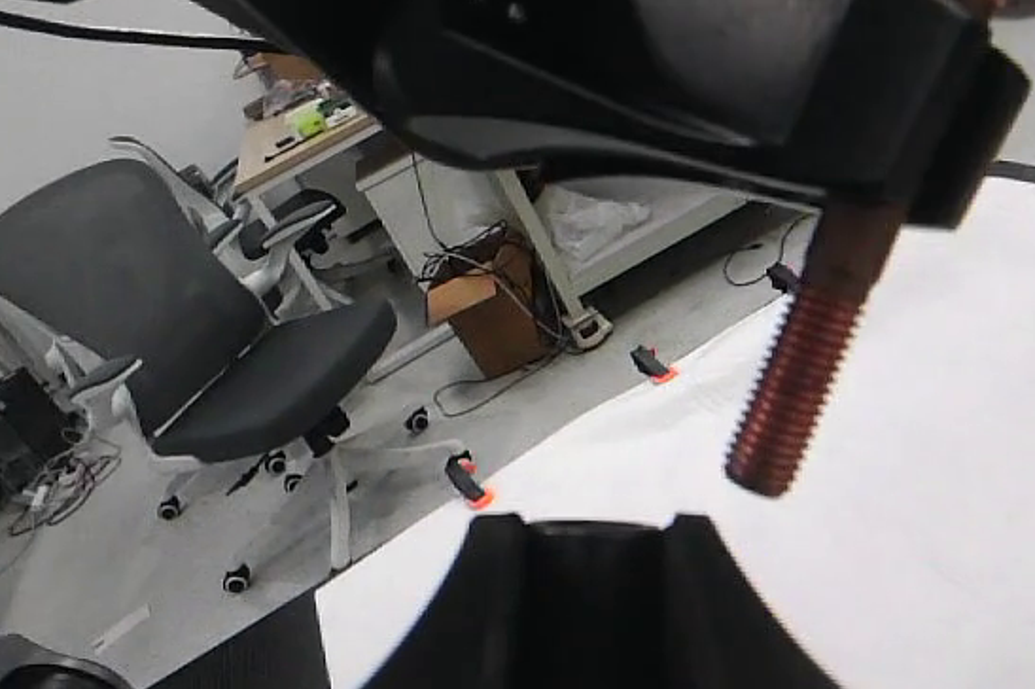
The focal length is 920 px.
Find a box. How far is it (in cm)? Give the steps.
Pixel: (496, 328)
Opposite edges: (474, 267), (499, 376)
Size in pixels = √((499 - 474)² + (376 - 267)²) = 112 px
Actual size ≈ 28.3 cm
Depth = focal length · actual size / size in pixels = 920 · 28.3 / 112 = 232.5 cm
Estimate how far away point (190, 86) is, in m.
3.465
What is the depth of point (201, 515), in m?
2.524
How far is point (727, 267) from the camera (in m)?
2.308
